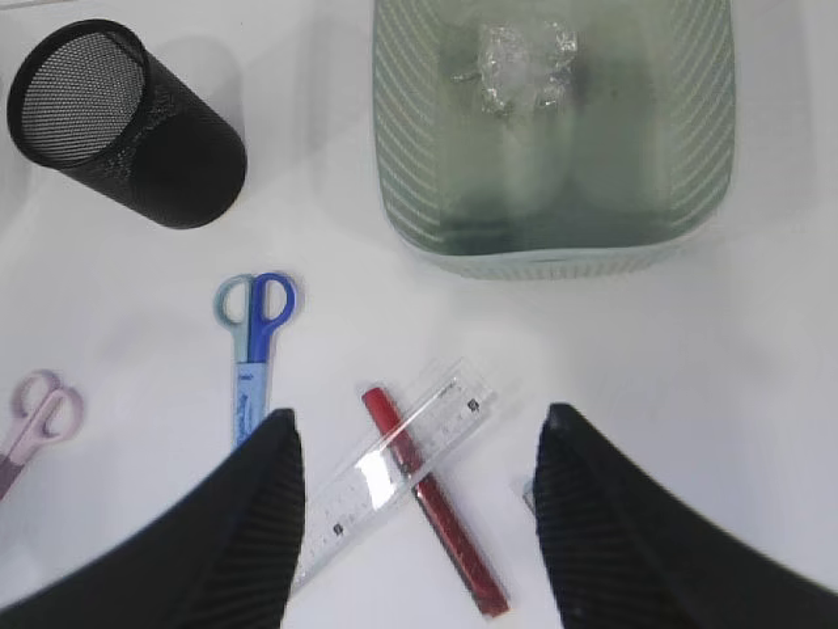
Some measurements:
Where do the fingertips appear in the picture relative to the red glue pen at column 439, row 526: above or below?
In the picture, the fingertips are above the red glue pen at column 439, row 526.
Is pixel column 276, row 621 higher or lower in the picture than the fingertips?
Pixel column 276, row 621 is lower in the picture.
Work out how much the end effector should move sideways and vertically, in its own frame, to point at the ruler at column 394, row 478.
Shift 0.9 cm left and 15.7 cm down.
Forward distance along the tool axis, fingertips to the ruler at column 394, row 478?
Roughly 16.7 cm.
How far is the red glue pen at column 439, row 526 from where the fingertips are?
Estimated at 22.7 cm.
